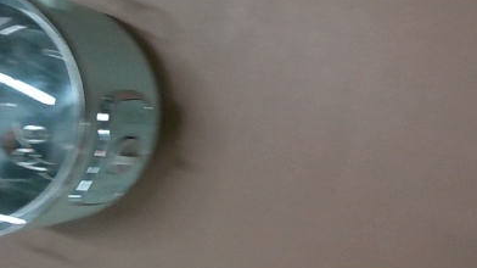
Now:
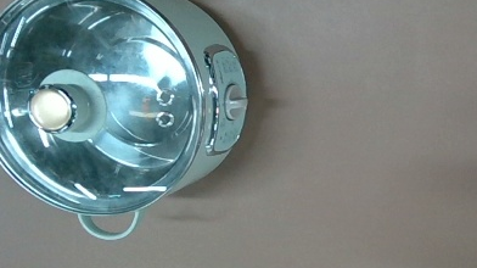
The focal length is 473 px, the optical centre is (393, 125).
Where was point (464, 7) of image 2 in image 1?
[408, 133]
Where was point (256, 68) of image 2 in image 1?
[176, 123]
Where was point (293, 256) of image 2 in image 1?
out of view
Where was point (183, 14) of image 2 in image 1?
[105, 47]
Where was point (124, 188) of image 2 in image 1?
out of view
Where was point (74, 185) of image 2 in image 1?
out of view
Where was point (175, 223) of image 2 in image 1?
[33, 256]
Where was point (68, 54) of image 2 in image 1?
out of view
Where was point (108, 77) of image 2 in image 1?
[10, 84]
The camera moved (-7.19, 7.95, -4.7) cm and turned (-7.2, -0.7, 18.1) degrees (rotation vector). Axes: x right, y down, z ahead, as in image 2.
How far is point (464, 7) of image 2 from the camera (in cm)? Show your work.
Same point in image 1: (408, 133)
Lens distortion: small
Without the rotation = (408, 133) rotated by (7.2, 0.7, -18.1) degrees = (406, 68)
Disparity in y = 68 - 7 = 61 px
Pixels from centre = 68 - 125 = -57 px
Depth = (focal length * move down - pixels from centre * move ahead) / disparity = (473 * 7.95 - (-57) * (-4.7)) / 61 = (3760.35 - 267.9) / 61 = 3492.45 / 61 = 57.3 cm
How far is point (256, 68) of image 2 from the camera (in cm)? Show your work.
Same point in image 1: (176, 123)
Lens distortion: small
Without the rotation = (176, 123) rotated by (7.2, 0.7, -18.1) degrees = (184, 131)
Disparity in x = 184 - 256 = -72 px
Pixels from centre = 184 - 393 = -209 px
Depth = (focal length * move right - pixels from centre * move ahead) / disparity = (473 * (-7.19) - (-209) * (-4.7)) / (-72) = (-3400.87 - 982.3) / (-72) = -4383.17 / (-72) = 60.9 cm
